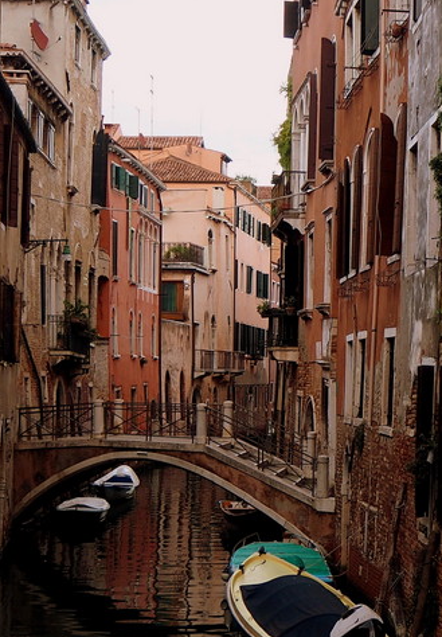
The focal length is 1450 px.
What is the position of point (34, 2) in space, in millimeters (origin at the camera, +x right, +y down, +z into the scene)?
(-4024, -6817, 31064)

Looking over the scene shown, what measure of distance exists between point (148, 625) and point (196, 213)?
120 ft

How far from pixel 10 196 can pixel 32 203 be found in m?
5.64

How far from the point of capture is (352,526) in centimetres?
1990

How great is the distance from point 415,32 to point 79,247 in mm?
19253

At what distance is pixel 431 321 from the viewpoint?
14419 mm

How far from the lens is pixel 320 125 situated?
24171 mm

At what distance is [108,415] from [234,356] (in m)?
29.2

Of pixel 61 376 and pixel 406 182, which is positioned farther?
pixel 61 376

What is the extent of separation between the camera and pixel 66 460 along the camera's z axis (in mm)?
25687

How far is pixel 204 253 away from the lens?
54953mm

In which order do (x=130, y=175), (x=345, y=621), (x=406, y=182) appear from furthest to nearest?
(x=130, y=175)
(x=406, y=182)
(x=345, y=621)

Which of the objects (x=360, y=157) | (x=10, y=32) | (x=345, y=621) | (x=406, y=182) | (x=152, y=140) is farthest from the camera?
(x=152, y=140)

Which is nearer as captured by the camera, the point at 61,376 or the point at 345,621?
the point at 345,621

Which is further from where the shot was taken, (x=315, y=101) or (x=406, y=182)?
(x=315, y=101)

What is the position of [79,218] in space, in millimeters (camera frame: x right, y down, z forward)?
(-3348, -2378, 34356)

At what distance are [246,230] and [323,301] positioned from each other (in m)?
38.3

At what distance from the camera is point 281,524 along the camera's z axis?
22.4 metres

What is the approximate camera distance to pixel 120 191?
41.1 metres

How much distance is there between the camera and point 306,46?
28.6m

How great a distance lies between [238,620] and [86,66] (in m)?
21.8

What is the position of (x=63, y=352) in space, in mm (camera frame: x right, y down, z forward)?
(-3290, 714, 30376)

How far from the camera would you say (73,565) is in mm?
24371
